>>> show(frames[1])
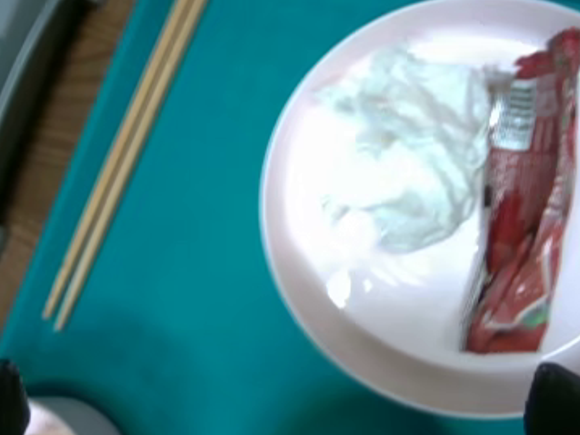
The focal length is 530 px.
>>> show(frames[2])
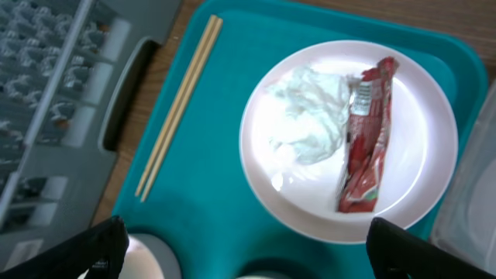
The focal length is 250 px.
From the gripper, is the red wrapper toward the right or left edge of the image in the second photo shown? Right.
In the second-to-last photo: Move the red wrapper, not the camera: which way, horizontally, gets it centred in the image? Left.
